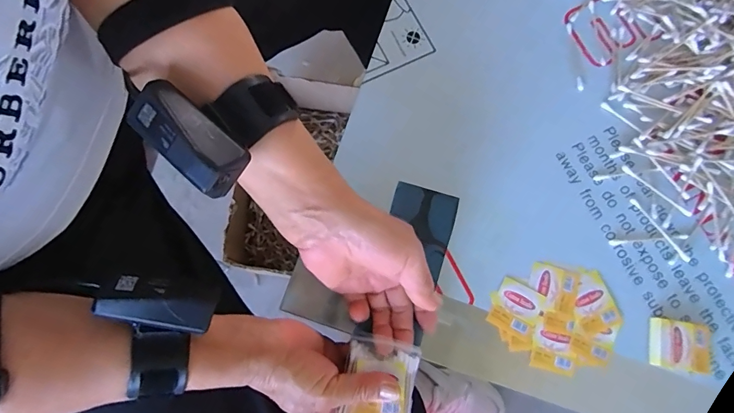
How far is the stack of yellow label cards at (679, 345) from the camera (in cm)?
36.0
